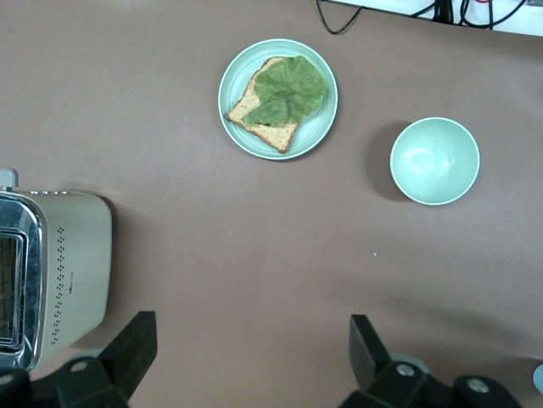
Query: Please report the left/right offset of the toaster near x=52, y=280 from the gripper. Report lengths in cm.
Result: Approximately 29.0 cm left.
Query: Going 60 cm along the direction the fingers point: short of the toaster near x=52, y=280 still? Return a boolean.
Result: false
